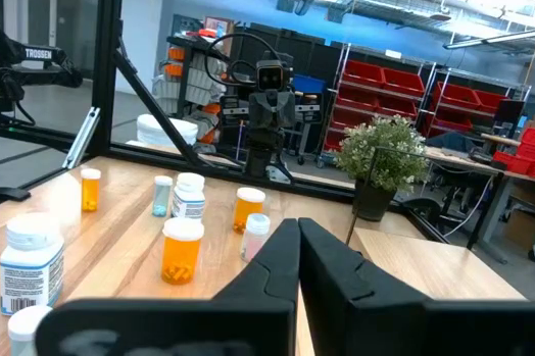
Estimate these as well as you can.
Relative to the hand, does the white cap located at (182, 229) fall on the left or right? Left, that's it.
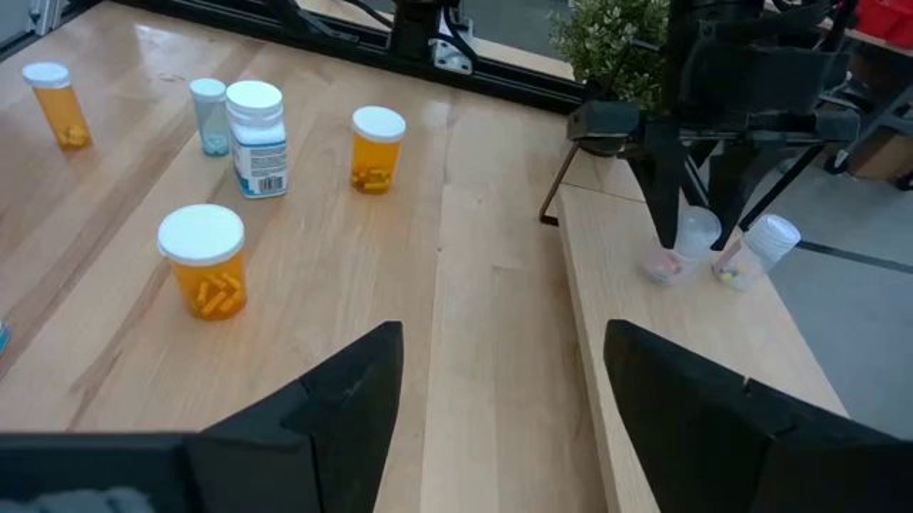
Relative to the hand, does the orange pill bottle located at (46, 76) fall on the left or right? Left, that's it.
